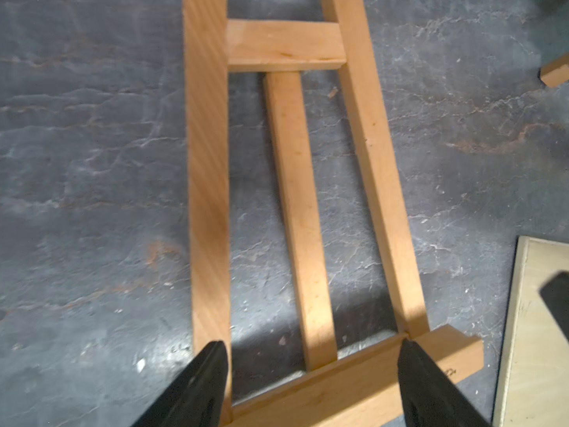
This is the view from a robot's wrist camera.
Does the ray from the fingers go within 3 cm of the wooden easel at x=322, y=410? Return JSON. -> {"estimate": false}
